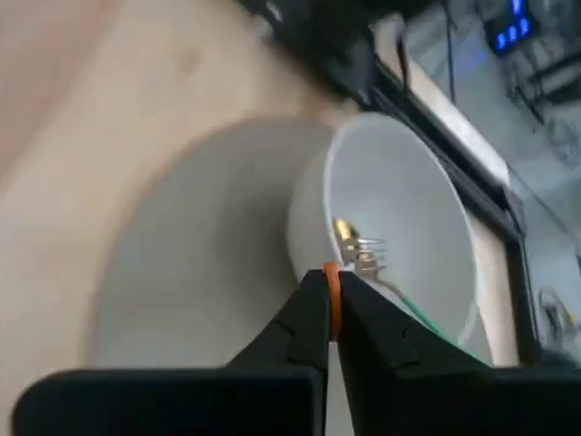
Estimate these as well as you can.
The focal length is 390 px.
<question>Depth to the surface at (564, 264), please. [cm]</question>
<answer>390.3</answer>
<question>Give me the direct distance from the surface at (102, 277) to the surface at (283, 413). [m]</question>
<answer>0.180</answer>
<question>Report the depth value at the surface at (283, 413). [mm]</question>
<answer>37</answer>
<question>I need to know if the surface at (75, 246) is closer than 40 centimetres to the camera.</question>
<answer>Yep.</answer>
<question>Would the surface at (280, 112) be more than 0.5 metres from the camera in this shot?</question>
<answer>Nope.</answer>
